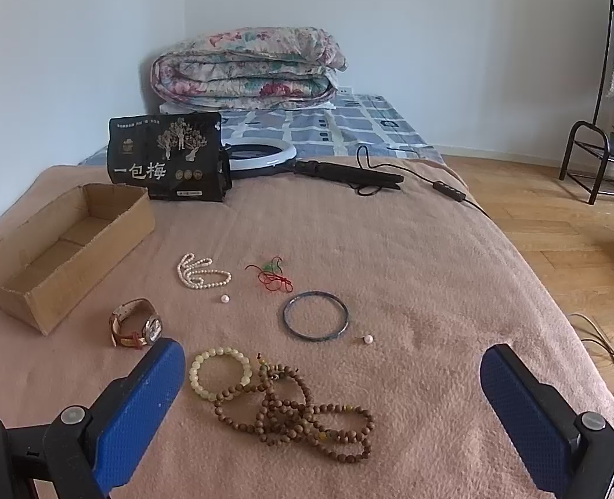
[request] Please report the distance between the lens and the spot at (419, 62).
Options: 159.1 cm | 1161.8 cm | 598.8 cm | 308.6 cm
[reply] 159.1 cm
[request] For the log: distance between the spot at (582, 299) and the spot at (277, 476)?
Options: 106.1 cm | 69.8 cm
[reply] 106.1 cm
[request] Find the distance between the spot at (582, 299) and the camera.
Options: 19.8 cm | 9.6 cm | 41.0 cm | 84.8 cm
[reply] 84.8 cm
